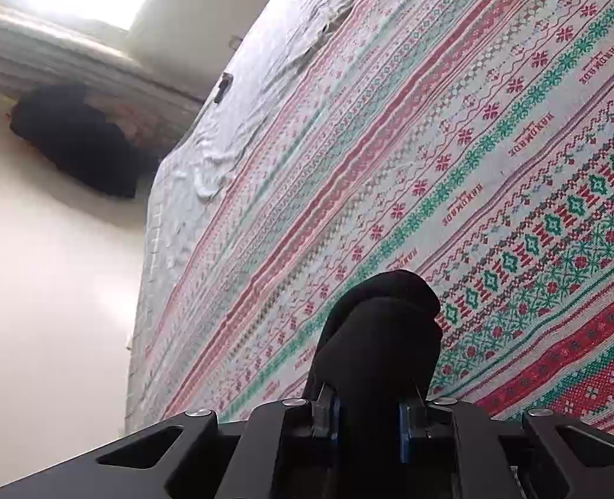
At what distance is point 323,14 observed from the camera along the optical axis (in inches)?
29.76

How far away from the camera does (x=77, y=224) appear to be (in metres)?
2.261

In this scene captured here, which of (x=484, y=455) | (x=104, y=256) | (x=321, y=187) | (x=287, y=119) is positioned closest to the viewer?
(x=484, y=455)

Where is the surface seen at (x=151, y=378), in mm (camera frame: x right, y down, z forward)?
(-382, 299, 985)

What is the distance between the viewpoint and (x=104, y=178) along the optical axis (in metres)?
2.446

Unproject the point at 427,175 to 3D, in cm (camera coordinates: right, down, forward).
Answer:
(9.3, -5.9, 33.3)

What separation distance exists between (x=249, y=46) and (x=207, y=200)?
0.615 meters

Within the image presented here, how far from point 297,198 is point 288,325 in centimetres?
16.5

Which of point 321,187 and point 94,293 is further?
point 94,293

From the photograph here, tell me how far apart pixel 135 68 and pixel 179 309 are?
1961 mm

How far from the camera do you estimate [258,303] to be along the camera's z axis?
1.772ft

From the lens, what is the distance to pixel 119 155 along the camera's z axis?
239.7 cm

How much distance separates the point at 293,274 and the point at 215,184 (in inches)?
21.79

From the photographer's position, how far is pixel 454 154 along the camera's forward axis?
31.1 centimetres

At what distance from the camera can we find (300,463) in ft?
0.283

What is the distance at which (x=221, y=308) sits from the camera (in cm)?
65.5

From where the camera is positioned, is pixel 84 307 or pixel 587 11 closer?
pixel 587 11

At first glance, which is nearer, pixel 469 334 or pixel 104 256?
pixel 469 334

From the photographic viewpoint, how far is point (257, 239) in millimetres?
621

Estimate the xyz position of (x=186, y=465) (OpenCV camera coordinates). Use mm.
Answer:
(-22, 36, 68)

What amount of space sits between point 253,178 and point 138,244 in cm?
191.5

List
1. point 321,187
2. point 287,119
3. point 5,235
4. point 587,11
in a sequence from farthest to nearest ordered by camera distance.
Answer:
point 5,235 → point 287,119 → point 321,187 → point 587,11

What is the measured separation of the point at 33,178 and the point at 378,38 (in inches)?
97.02
